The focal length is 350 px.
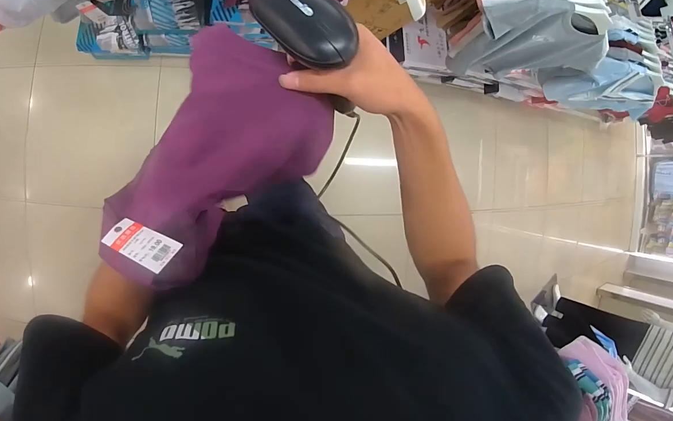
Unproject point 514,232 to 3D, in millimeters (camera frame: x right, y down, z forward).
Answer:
(1084, 164, 1933)

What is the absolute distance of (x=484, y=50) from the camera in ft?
2.457

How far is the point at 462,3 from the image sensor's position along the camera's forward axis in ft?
2.583

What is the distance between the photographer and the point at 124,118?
4.197ft

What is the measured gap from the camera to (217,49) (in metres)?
0.287

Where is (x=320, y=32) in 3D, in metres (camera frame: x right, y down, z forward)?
(-0.009, -0.144, 0.261)

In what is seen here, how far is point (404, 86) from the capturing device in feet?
1.018

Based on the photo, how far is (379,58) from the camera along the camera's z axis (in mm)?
296

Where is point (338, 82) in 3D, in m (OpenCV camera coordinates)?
(0.004, -0.111, 0.293)

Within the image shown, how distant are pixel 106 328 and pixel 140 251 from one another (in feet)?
0.410

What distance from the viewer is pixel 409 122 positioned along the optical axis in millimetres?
335

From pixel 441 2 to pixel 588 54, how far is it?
459mm

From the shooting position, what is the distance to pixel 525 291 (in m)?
2.118

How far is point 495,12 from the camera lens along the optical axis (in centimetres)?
57.6
